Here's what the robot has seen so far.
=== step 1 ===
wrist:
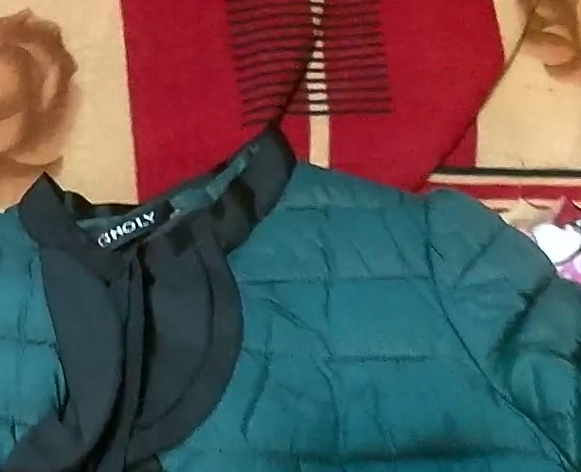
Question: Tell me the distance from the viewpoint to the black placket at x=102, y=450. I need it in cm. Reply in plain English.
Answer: The depth of the black placket at x=102, y=450 is 17.1 centimeters.

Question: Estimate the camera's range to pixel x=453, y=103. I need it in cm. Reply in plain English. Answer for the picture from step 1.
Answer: Measured from the camera, pixel x=453, y=103 is 34.5 centimeters away.

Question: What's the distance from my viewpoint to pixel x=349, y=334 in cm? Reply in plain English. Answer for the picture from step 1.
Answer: Pixel x=349, y=334 appears at a camera distance of 24.0 centimeters.

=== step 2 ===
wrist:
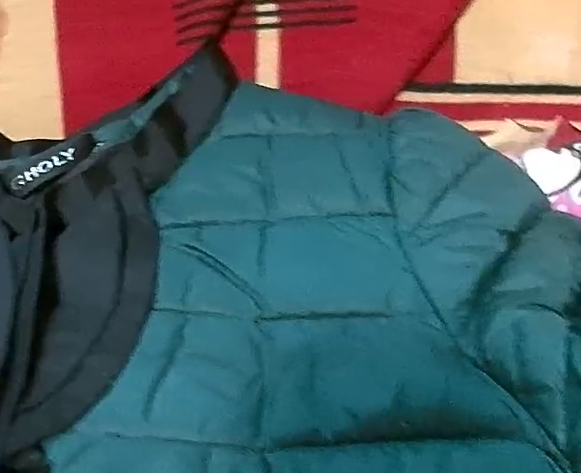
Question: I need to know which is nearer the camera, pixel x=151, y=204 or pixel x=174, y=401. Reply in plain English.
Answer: Weighing pixel x=151, y=204 against pixel x=174, y=401 for camera distance, the nearer is pixel x=174, y=401.

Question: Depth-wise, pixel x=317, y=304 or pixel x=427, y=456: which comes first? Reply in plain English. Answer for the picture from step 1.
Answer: In the depth comparison of pixel x=317, y=304 and pixel x=427, y=456, the closer one is pixel x=427, y=456.

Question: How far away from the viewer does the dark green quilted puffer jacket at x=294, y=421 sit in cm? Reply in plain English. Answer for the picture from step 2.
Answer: The dark green quilted puffer jacket at x=294, y=421 sits 16.3 centimeters from the camera.

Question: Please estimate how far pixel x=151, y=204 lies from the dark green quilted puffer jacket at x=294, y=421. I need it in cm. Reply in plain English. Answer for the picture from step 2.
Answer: The segment joining pixel x=151, y=204 and the dark green quilted puffer jacket at x=294, y=421 has a length of 12.6 centimeters.

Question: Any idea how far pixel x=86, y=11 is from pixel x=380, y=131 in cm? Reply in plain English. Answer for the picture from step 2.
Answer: Straight-line distance, pixel x=86, y=11 to pixel x=380, y=131: 18.3 centimeters.

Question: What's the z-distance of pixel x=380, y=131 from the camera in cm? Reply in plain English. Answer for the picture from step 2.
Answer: The estimated depth of pixel x=380, y=131 from the camera is 26.4 centimeters.

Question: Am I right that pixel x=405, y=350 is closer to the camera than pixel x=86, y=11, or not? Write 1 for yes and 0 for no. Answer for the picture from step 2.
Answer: 1

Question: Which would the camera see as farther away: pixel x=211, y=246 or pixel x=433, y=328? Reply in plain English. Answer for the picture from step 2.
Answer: Depth comparison of pixel x=211, y=246 and pixel x=433, y=328: the farther is pixel x=211, y=246.

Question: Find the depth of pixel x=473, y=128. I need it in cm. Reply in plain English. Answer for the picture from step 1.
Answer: The depth of pixel x=473, y=128 is 34.7 centimeters.

